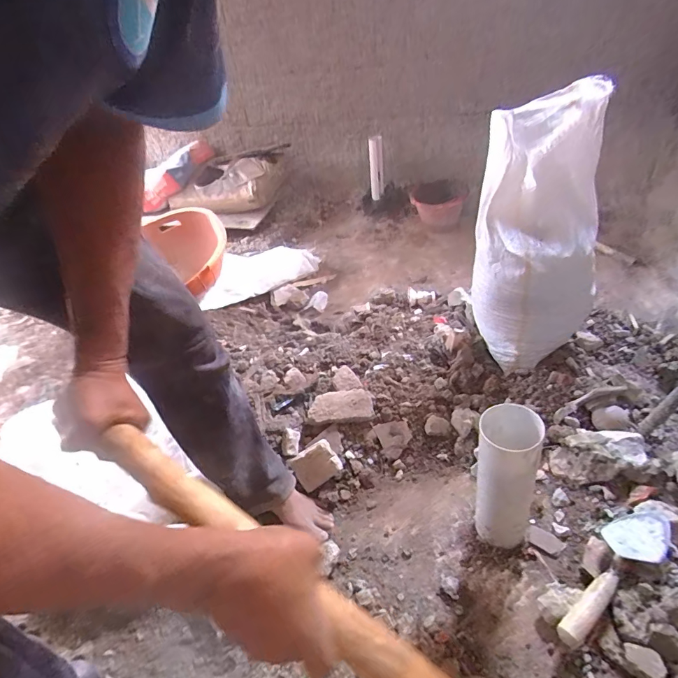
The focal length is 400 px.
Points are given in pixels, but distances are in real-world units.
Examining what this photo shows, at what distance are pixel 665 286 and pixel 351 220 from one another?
4.062ft

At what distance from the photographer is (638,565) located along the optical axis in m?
0.648

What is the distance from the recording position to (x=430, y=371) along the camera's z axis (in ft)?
3.478

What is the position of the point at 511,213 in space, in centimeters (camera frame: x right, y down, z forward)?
(42.9, -31.1, 100.3)

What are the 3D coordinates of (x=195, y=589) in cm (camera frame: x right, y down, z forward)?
(-9.7, 16.9, 27.2)

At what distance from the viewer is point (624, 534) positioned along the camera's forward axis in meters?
0.666

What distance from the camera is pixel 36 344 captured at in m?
1.272

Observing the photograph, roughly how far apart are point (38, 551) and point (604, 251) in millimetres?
1436

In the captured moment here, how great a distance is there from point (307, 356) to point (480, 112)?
1098 millimetres

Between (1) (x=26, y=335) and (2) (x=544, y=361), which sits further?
(1) (x=26, y=335)

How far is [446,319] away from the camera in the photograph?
119.4 cm

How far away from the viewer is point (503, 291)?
36.44 inches

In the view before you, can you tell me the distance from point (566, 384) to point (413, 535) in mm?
481

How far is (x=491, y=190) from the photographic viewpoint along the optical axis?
90.7 cm

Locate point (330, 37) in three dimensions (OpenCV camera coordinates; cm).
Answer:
(-3.0, -112.4, 150.6)

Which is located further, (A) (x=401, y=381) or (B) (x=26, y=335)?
(B) (x=26, y=335)

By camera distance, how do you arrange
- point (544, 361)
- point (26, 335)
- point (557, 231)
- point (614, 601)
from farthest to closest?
1. point (26, 335)
2. point (544, 361)
3. point (557, 231)
4. point (614, 601)

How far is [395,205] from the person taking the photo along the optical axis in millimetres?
1766

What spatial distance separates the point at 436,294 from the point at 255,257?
72.9 cm

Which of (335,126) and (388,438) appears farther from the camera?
(335,126)

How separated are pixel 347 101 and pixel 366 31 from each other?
24.7cm

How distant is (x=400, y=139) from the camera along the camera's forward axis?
1.667m

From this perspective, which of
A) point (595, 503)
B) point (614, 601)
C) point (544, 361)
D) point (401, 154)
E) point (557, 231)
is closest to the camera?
point (614, 601)
